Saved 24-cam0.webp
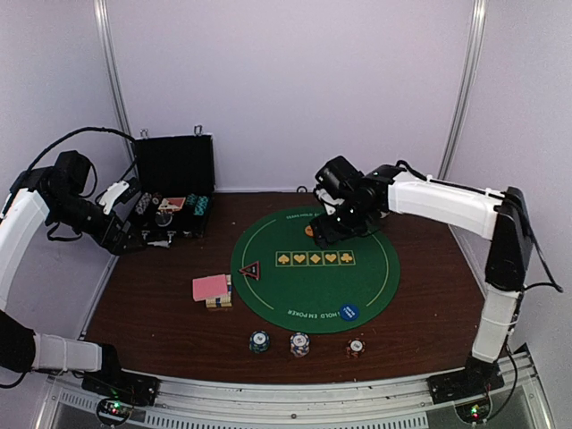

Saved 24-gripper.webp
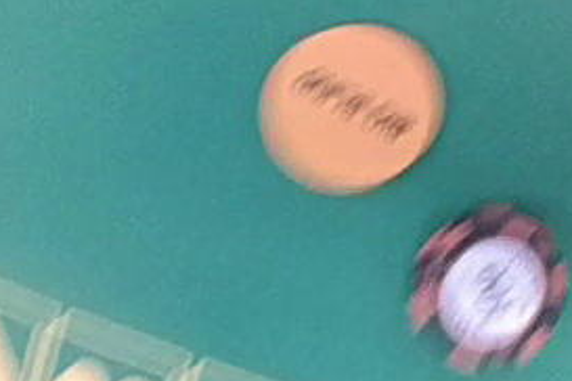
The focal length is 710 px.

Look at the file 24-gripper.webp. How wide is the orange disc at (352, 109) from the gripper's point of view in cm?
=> About 5.5 cm.
